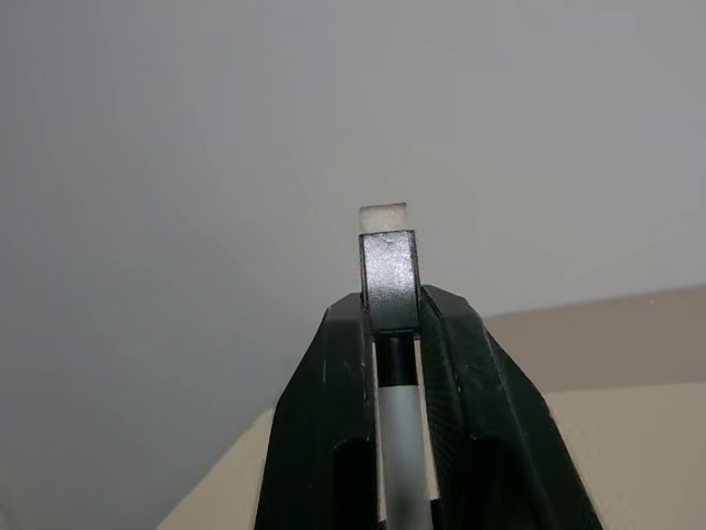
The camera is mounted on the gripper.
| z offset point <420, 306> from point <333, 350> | 2.0 centimeters |
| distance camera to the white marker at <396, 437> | 9.0 centimeters |
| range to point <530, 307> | 54.7 centimeters |
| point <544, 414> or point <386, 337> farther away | Point <386, 337> |
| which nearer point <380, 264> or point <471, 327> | Point <471, 327> |
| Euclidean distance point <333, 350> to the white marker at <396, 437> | 3.0 centimeters |
